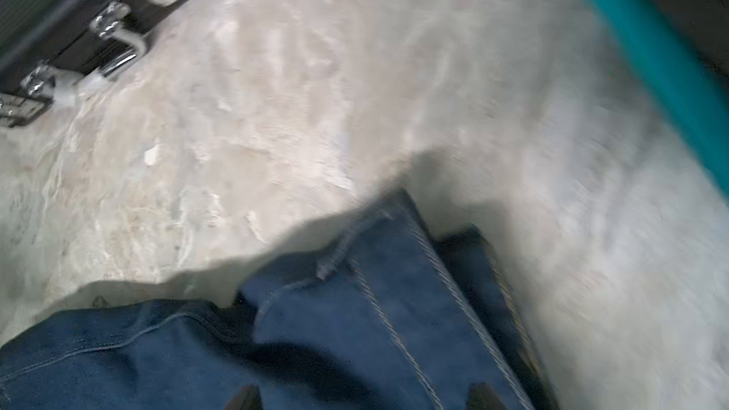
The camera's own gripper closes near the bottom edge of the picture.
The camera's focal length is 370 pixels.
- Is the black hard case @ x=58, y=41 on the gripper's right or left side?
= left
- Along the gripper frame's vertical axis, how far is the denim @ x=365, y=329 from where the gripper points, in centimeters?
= down by 6.7
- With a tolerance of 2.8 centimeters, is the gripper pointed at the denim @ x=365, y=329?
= No.
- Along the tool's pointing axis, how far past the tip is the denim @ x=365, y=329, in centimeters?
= 9.2
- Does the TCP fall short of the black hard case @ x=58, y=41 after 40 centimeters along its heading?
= No.
